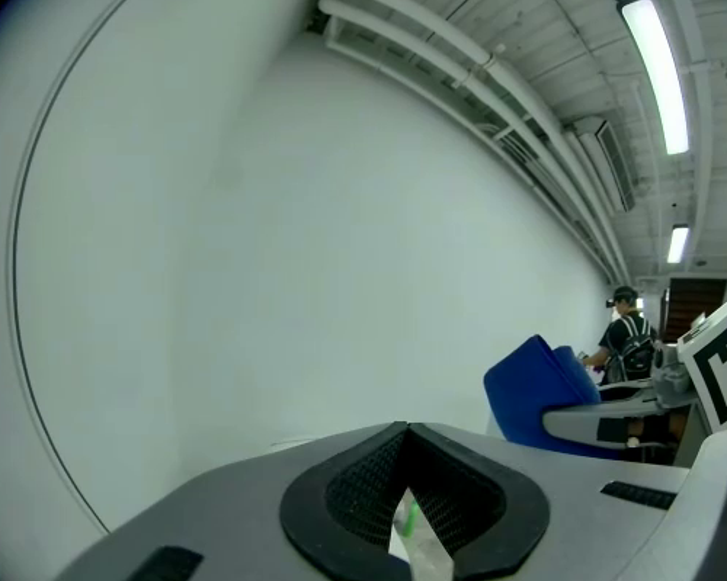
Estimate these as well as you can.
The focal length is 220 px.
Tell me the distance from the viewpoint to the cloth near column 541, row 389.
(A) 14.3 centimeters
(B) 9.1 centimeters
(A)
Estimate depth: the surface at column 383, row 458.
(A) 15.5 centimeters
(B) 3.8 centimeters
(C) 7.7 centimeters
(C)
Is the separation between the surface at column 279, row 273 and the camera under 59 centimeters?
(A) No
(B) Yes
(A)
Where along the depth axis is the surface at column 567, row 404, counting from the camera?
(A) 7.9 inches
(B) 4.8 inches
(B)
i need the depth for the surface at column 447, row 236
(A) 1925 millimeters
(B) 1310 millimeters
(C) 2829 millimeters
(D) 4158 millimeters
(B)
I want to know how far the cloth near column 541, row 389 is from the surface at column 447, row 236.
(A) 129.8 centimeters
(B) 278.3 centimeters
(A)
